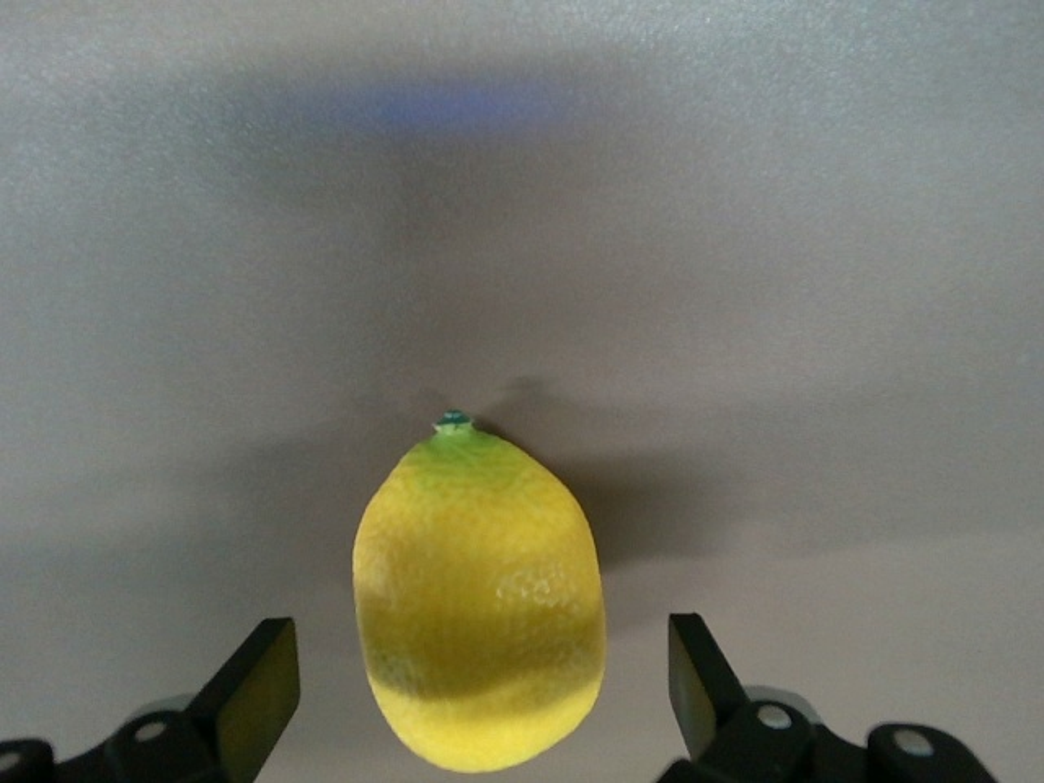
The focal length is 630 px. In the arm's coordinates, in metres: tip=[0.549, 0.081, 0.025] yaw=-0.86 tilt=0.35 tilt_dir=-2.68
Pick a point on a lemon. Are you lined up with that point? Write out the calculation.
Lemon: at (480, 610)
Where the gripper would land: (484, 623)
Gap right in the image ≈ 0.003 m
Gap up in the image ≈ 0.024 m
Image right, in the arm's axes = (cos(yaw), sin(yaw)) = (cos(-0.86), sin(-0.86)) = (0.652, -0.758)
Image up, in the arm's axes = (-sin(yaw), cos(yaw)) = (0.758, 0.652)
Move = gap right × image right + gap up × image up = 0.003 × (0.652, -0.758) + 0.024 × (0.758, 0.652) = (0.020, 0.013) m
Target = tip + move = (0.549, 0.081) + (0.020, 0.013) = (0.569, 0.094) m
Length of the move = √(0.020² + 0.013²) = 0.024 m
Lined up (within 0.02 m)? 0.024 ≥ 0.02, so no
